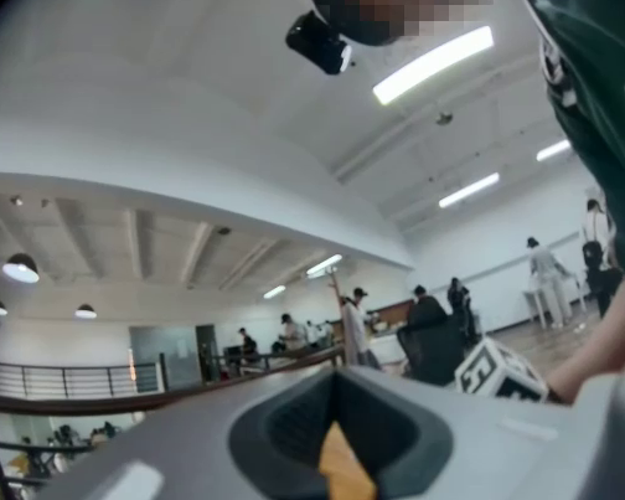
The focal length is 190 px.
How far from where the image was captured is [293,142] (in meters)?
2.52

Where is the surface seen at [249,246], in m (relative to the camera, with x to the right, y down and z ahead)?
(-1.480, -0.103, 4.371)

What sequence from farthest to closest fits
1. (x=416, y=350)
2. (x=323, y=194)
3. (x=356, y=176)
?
(x=356, y=176)
(x=323, y=194)
(x=416, y=350)

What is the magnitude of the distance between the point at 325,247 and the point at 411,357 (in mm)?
1516

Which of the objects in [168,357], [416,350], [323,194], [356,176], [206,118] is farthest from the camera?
[168,357]

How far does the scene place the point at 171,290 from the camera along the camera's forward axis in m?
4.87

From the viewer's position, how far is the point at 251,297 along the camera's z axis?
5963mm

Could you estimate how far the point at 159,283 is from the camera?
15.621 feet

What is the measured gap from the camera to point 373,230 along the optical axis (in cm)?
321.8

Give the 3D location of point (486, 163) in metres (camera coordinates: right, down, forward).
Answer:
(3.494, -1.936, 2.788)

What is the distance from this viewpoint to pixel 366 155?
268.0 cm

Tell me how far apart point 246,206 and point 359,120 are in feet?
6.68

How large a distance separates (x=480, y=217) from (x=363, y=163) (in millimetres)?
3121

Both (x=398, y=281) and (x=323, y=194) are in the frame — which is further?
(x=398, y=281)

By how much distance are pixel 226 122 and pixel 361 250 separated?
2.26m

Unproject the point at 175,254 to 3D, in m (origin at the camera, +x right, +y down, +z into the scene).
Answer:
(-3.243, 0.042, 3.973)

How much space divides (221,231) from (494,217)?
546.3 cm

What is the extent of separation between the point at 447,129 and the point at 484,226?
244.0 cm

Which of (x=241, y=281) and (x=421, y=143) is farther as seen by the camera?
(x=241, y=281)

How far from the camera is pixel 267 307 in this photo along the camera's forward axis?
580.1 centimetres

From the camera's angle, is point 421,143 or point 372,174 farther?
point 372,174

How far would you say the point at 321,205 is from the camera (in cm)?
233.1

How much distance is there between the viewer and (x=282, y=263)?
16.921 ft
